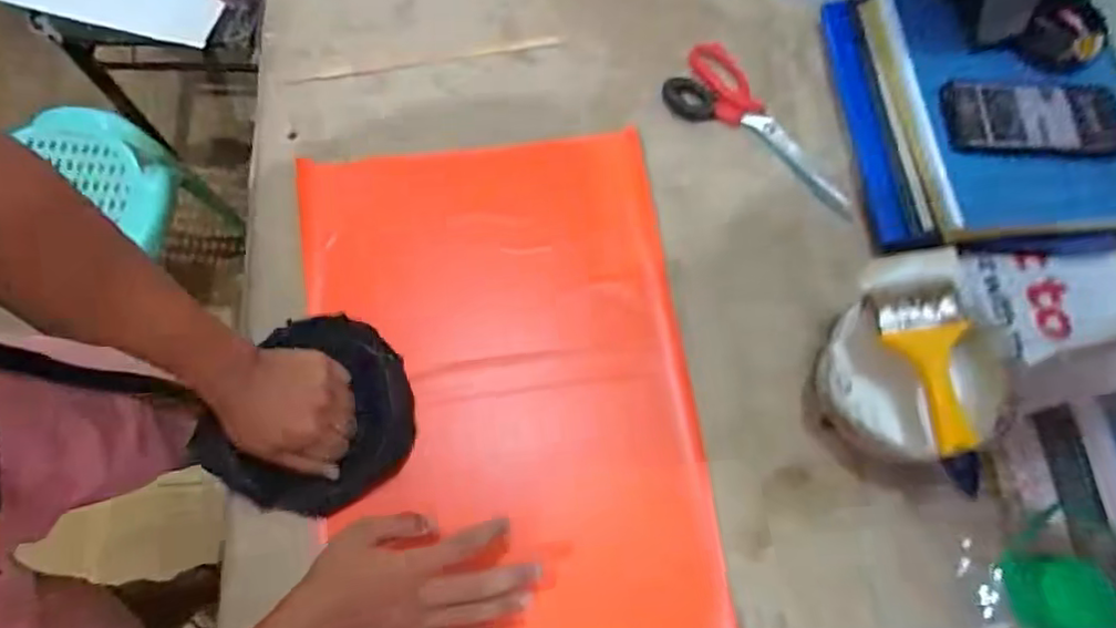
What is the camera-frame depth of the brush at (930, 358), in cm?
52.1
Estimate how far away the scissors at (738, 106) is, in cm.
67.6
